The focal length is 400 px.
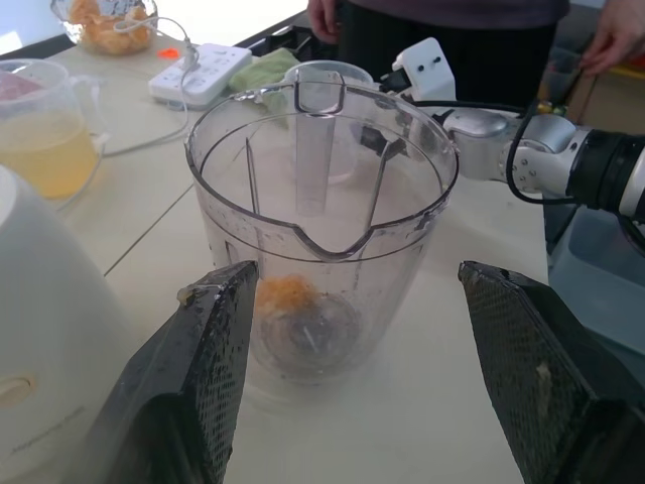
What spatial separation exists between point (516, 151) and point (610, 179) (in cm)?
7.1

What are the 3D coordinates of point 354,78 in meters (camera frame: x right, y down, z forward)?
(0.036, -0.179, 0.433)

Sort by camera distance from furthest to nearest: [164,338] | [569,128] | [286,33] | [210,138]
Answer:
[286,33] > [569,128] > [210,138] > [164,338]

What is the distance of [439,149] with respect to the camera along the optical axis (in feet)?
0.632

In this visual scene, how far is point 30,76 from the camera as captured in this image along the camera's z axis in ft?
1.254

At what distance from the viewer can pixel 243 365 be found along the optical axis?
0.283ft

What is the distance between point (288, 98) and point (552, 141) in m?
0.225

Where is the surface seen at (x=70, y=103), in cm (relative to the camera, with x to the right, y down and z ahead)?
(-23.9, -13.3, 37.7)

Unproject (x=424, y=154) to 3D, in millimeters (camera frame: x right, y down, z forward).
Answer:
(53, -45, 204)

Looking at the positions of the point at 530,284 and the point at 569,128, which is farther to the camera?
the point at 569,128

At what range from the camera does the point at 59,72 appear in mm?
379

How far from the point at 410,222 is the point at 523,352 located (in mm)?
78

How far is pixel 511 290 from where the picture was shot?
7.6 cm

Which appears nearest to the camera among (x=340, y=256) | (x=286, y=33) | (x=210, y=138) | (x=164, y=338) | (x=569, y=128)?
(x=164, y=338)

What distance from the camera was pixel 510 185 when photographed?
348 millimetres

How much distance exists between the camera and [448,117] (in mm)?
375

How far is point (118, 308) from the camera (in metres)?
0.260

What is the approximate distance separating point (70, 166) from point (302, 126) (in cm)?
28.6

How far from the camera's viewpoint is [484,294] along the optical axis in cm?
8.9

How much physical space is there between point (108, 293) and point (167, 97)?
376 mm

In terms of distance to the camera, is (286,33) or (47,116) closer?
(47,116)

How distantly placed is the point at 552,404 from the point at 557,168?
312 mm
